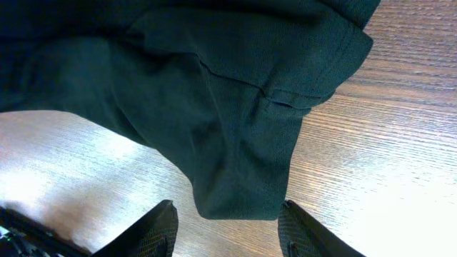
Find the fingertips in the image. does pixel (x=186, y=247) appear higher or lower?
In the image, pixel (x=186, y=247) appears lower than the fingertips.
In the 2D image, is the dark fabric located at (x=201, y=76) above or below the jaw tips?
The dark fabric located at (x=201, y=76) appears above the jaw tips in the 2D image.
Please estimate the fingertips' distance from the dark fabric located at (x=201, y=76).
Around 5.3 inches to the dark fabric located at (x=201, y=76).
